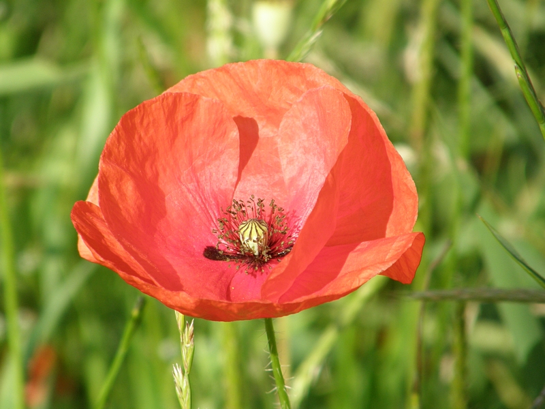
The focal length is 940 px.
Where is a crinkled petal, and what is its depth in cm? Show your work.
Position in the image: (299, 178)
Opposite edges: (260, 297), (328, 86)
Span in pixels = √((328 - 260)² + (297 - 86)²) = 222 px
Physical span ≈ 4.5 cm
Depth = focal length · physical span / span in pixels = 940 · 4.5 / 222 = 19.1 cm
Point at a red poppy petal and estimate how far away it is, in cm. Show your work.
Position in the image: (172, 187)
Opposite edges: (168, 93), (174, 290)
Span in pixels = √((174 - 168)² + (290 - 93)²) = 197 px
Physical span ≈ 4.0 cm
Depth = focal length · physical span / span in pixels = 940 · 4.0 / 197 = 19.1 cm
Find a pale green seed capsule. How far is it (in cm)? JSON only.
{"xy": [254, 236], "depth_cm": 19.8}
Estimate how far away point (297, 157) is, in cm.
20.1
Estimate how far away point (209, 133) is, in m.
0.197
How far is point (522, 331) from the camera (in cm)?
21.9
